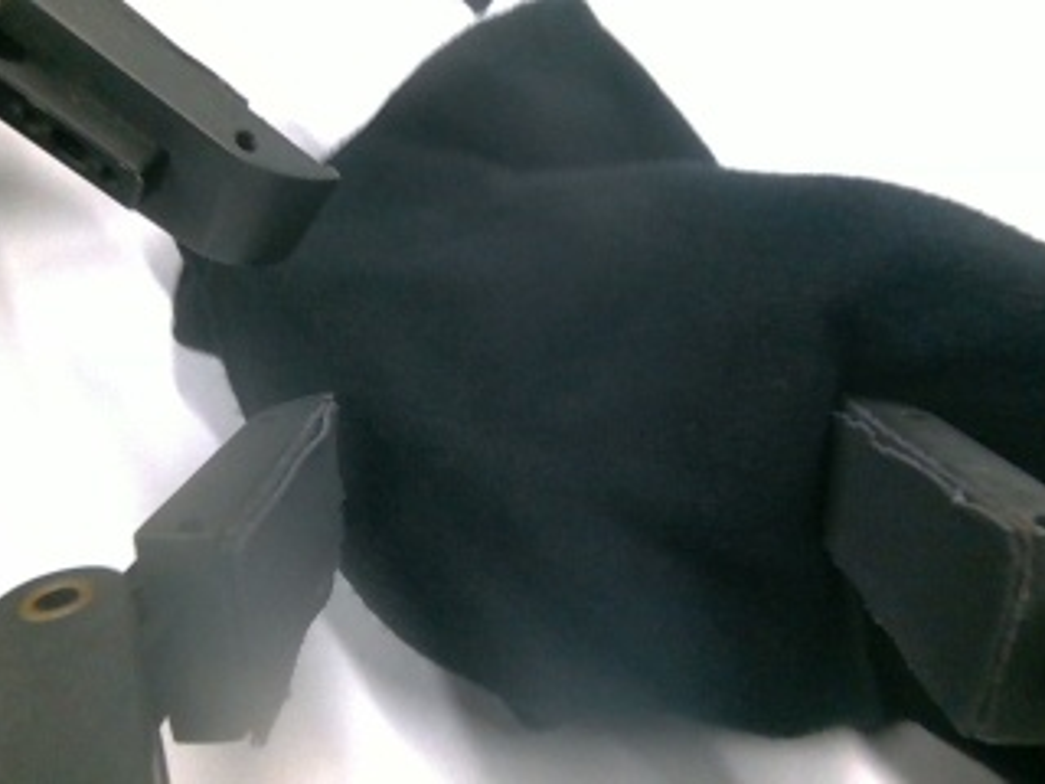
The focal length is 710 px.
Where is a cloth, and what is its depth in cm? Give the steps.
Pixel: (615, 406)
Opposite edges: (554, 720), (814, 178)
Span in the image = √((814 - 554)² + (720 - 178)²) = 601 px
Physical span ≈ 7.7 cm
Depth = focal length × physical span / span in the image = 710 × 7.7 / 601 = 9.1 cm
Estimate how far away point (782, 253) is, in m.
0.090
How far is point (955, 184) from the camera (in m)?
0.209
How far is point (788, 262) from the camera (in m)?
0.089
